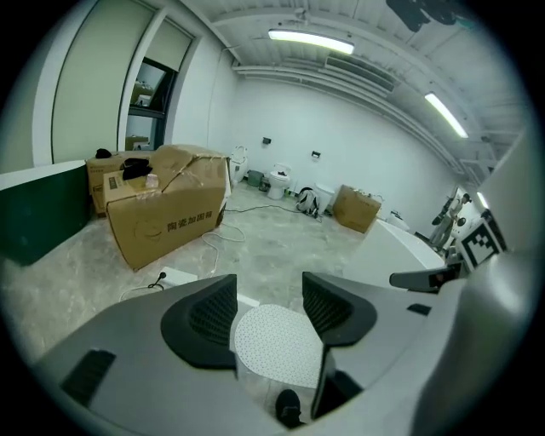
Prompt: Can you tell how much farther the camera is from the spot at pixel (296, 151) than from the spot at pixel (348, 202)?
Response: 53 centimetres

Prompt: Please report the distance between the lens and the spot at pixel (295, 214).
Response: 203 centimetres

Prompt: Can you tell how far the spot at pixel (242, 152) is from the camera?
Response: 259 centimetres

